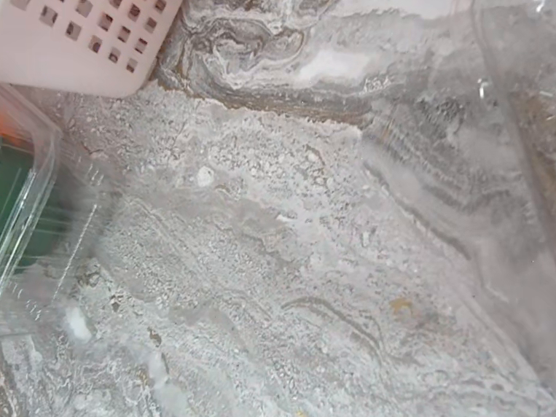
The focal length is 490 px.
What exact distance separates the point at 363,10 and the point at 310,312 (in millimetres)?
128

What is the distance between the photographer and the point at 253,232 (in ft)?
0.781

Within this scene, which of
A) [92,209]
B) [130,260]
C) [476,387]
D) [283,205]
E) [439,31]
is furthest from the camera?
[92,209]

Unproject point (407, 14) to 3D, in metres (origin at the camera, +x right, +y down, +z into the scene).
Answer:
(0.057, -0.077, 0.220)

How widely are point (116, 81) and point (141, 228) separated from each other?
0.072m

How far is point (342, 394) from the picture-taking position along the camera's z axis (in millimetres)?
200

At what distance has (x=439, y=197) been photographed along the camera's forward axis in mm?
197

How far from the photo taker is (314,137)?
231 millimetres

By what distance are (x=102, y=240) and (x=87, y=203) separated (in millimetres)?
25

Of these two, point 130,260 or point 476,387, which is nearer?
point 476,387

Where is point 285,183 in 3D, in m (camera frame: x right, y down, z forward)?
(0.004, -0.010, 0.235)

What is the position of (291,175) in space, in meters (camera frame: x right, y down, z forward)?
(0.007, -0.013, 0.234)

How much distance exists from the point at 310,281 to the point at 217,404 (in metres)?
0.073

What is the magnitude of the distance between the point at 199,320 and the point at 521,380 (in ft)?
0.488

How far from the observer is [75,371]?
282mm

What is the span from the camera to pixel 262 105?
25.0cm

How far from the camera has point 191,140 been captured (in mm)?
269

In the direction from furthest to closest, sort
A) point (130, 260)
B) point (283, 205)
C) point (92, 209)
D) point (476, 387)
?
point (92, 209), point (130, 260), point (283, 205), point (476, 387)

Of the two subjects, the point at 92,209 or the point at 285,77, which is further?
the point at 92,209

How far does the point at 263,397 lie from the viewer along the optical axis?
0.716 ft

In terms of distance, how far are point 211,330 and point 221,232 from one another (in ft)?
0.150

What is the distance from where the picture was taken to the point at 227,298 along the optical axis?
238 mm

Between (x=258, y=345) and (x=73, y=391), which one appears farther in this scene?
(x=73, y=391)
